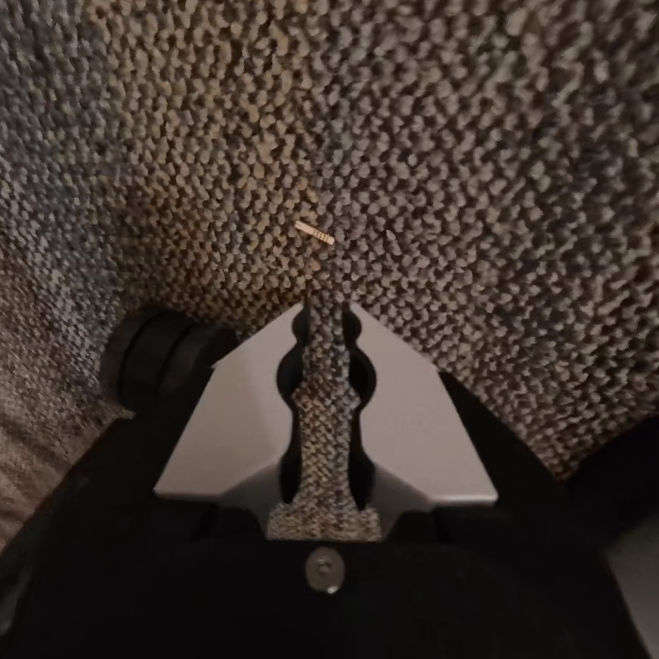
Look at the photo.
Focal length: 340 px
the point at (541, 355) depth estimate ... 15.8 centimetres
the point at (627, 119) depth estimate ... 11.1 centimetres
the point at (597, 614) depth estimate ... 4.8 centimetres
